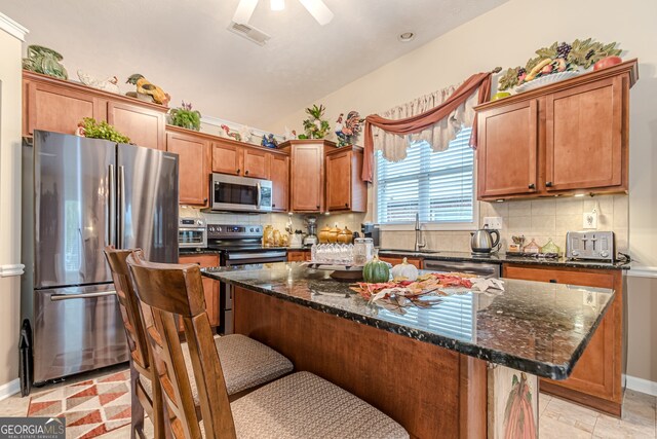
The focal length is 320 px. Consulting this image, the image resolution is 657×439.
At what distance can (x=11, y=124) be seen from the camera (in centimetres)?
221

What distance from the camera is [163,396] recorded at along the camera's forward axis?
90cm

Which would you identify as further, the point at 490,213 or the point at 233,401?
the point at 490,213

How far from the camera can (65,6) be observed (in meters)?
2.66

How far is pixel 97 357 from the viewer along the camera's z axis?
2373 millimetres

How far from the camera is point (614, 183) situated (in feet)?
6.82

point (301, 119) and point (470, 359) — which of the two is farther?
point (301, 119)

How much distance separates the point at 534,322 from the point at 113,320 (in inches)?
111

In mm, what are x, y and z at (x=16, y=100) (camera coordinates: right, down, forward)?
(-2228, -852, 2254)

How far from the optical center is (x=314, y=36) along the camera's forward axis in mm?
3246

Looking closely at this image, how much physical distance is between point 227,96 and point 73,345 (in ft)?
11.2

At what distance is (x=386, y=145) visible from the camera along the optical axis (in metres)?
3.86

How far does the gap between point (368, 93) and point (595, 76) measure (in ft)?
8.15

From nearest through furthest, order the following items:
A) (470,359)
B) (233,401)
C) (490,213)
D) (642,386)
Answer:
(470,359) → (233,401) → (642,386) → (490,213)

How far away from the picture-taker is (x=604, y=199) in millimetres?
2398

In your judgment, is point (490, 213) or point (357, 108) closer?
point (490, 213)

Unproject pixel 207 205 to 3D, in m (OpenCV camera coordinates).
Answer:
(-1.41, -0.17, 3.68)

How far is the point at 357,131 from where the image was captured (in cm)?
423

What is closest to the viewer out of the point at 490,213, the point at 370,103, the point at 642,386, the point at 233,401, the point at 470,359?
the point at 470,359

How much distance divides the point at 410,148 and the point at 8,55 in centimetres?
358

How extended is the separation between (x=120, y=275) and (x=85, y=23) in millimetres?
3081

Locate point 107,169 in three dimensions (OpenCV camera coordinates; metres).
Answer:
(-1.70, -0.39, 2.42)

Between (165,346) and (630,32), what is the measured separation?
11.4ft
